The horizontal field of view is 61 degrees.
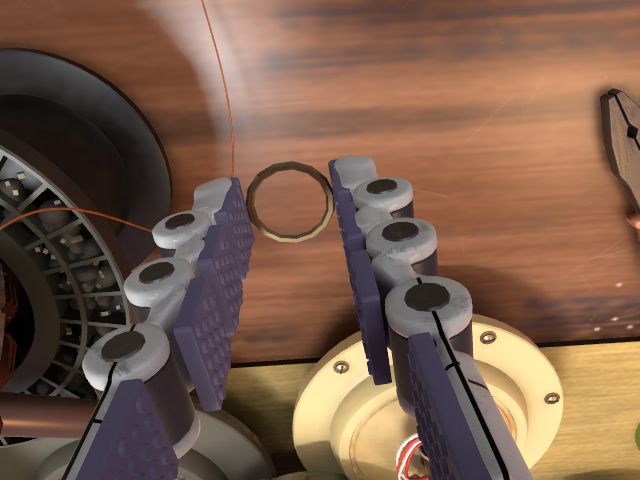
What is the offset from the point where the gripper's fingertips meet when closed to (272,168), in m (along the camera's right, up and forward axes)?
(-0.006, 0.018, 0.009)

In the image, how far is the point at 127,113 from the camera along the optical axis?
27.7 cm

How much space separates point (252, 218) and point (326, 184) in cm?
2.5

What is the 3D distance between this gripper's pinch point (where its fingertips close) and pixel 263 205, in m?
0.169

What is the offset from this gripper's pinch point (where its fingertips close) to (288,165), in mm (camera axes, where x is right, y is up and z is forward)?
(-1, 19, 9)

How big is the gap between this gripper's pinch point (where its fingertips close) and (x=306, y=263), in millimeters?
188

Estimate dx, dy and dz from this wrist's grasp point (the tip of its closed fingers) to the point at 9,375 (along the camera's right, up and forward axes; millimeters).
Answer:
(-79, -41, 3)

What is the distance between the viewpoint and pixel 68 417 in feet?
0.663

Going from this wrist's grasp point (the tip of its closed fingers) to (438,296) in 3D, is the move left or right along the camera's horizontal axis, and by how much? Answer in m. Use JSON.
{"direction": "right", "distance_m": 0.029}

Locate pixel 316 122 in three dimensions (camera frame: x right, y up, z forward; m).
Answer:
(-0.002, 0.064, 0.292)

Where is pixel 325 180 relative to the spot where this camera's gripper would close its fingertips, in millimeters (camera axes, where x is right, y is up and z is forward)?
(10, 15, 12)

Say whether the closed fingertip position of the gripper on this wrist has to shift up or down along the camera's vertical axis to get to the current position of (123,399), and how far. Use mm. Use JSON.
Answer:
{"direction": "down", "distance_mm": 28}

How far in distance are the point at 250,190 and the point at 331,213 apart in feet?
0.084

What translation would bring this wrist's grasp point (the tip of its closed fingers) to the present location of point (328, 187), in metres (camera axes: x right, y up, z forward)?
(0.011, 0.013, 0.013)

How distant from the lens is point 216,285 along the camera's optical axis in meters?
0.124

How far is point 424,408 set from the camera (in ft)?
0.274

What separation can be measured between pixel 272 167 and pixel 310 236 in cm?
2.6

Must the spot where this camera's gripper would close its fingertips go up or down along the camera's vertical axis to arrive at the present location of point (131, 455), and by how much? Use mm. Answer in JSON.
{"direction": "down", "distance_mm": 36}

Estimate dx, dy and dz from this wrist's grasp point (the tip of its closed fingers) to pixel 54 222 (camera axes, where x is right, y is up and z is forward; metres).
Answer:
(-0.083, 0.003, 0.035)

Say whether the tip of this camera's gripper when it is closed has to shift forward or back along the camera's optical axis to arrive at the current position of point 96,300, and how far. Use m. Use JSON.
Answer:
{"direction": "forward", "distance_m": 0.052}
